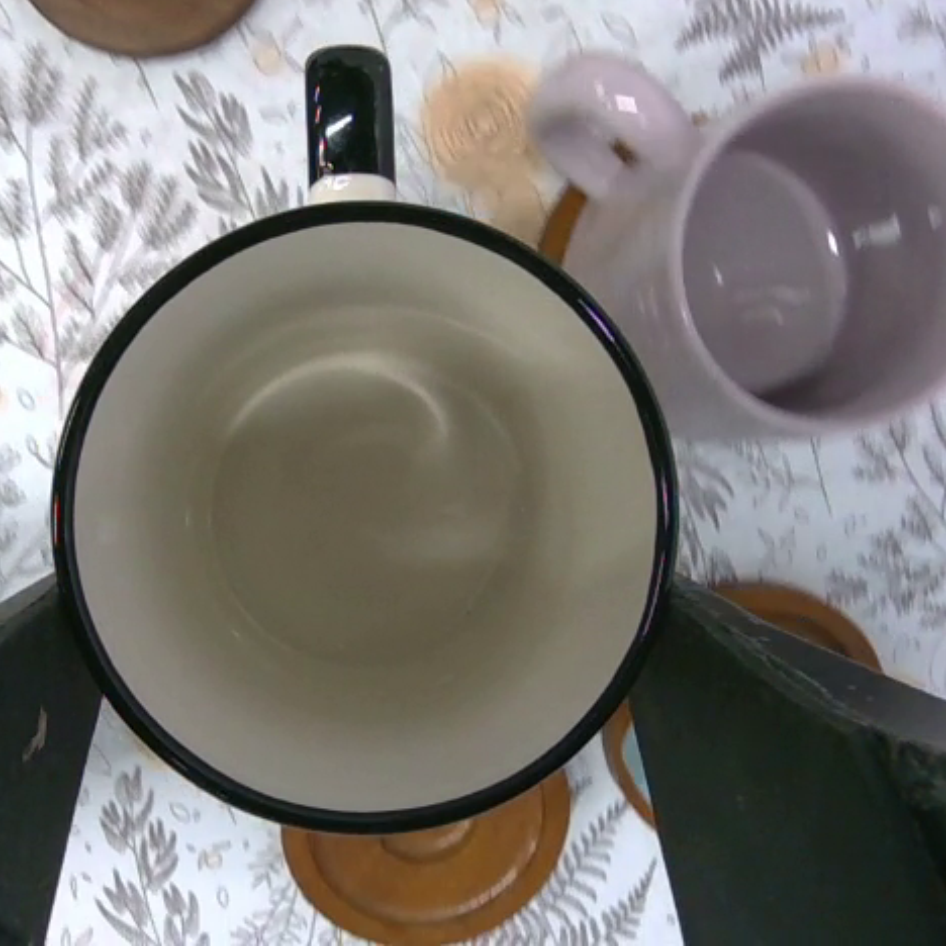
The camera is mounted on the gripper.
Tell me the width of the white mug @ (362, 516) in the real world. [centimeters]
About 8.6 centimeters.
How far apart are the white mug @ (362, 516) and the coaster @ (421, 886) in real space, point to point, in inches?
That's roughly 9.7 inches.
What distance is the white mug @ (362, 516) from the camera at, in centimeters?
Its depth is about 14.4 centimeters.
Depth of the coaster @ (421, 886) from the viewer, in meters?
That's 0.337 meters.
